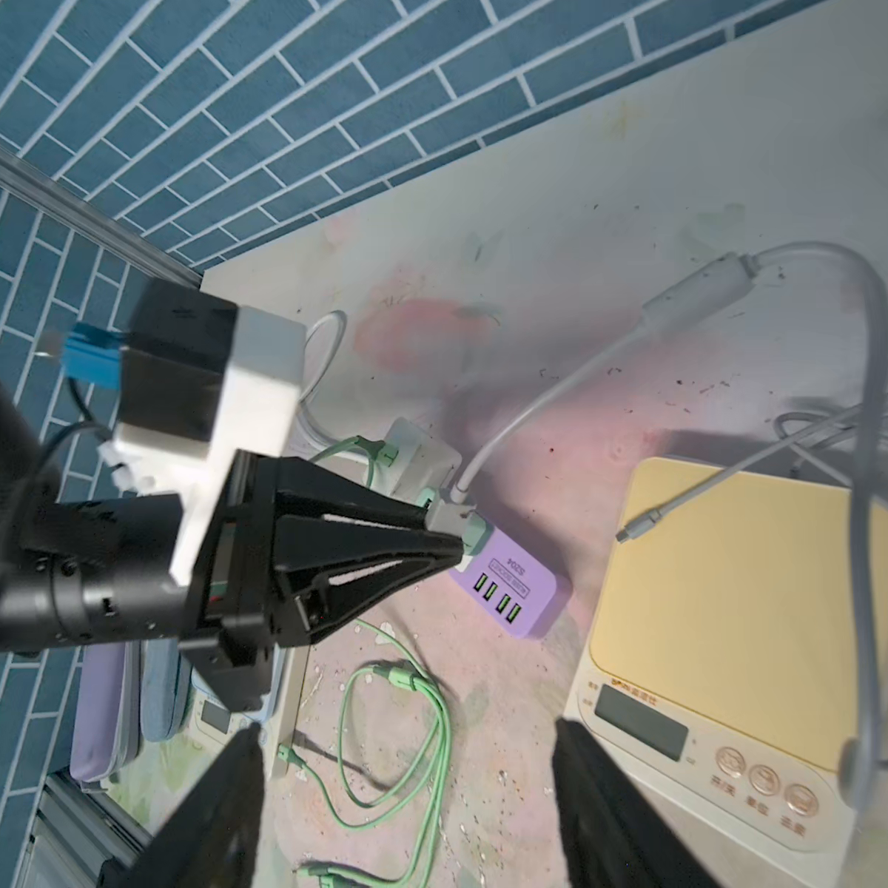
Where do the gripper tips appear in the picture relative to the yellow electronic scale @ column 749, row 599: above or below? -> below
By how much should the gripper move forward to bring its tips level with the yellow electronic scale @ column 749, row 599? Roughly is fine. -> approx. 14 centimetres
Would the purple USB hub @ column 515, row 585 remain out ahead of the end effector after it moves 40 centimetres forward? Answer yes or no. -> no
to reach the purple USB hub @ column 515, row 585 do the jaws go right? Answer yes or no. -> yes
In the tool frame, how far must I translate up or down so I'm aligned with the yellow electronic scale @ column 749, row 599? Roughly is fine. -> 9 centimetres down
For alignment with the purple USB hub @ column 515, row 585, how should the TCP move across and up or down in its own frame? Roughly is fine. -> 8 centimetres right; 14 centimetres down
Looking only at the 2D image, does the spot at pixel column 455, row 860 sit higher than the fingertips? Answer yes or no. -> no
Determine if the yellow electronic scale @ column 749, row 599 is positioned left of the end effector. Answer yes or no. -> no
